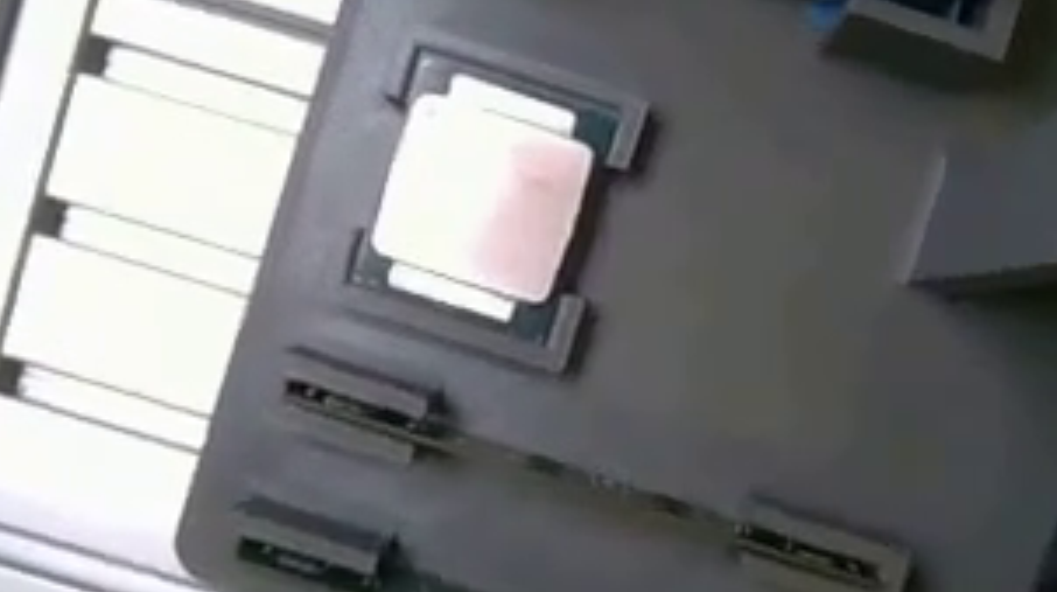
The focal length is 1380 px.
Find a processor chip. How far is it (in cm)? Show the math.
Location: (488, 187)
Endpoints: (389, 180), (575, 230)
Apparent span = sqrt((575 - 389)**2 + (230 - 180)**2) = 193 px
Real span ~ 4.2 cm
Depth = focal length * real span / apparent span = 1380 * 4.2 / 193 = 30.0 cm
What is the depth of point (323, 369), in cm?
29.9
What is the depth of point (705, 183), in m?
0.317
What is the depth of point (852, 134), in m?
0.316
